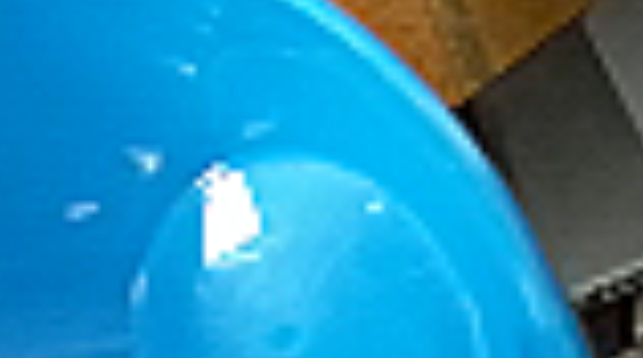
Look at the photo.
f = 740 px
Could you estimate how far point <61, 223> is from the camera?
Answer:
About 0.195 m
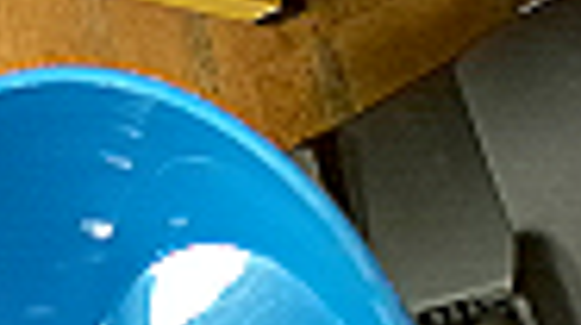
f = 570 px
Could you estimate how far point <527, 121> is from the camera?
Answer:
About 0.474 m
